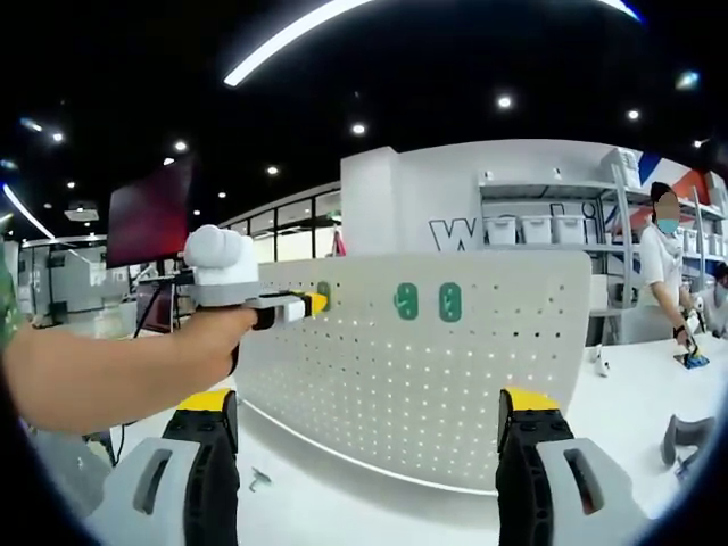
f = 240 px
The estimated depth of the spot at [304, 439] from the camera is 0.418 m.
In the depth comparison of the green hook located at [324, 292] and the pegboard located at [431, 387], the closer one is the pegboard.
When the spot at [294, 357] and the spot at [404, 239] are compared by distance to the camera, the closer is the spot at [294, 357].
The spot at [377, 294] sits 0.305 m from the camera.
